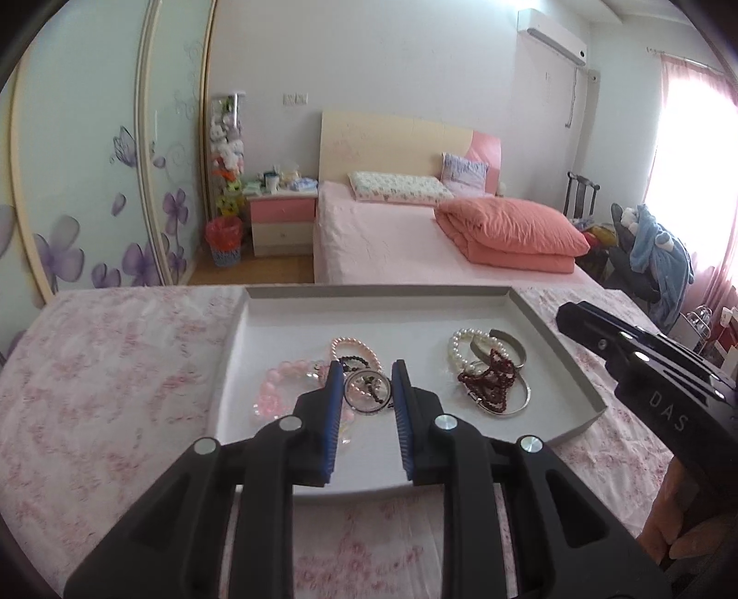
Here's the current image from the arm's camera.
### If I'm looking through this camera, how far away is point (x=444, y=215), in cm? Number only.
141.8

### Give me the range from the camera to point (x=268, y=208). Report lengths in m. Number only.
1.683

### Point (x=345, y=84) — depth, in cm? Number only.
157.0

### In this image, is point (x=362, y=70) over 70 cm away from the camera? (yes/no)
yes

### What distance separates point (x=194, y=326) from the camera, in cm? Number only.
26.5

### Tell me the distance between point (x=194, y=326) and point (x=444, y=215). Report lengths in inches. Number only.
54.4

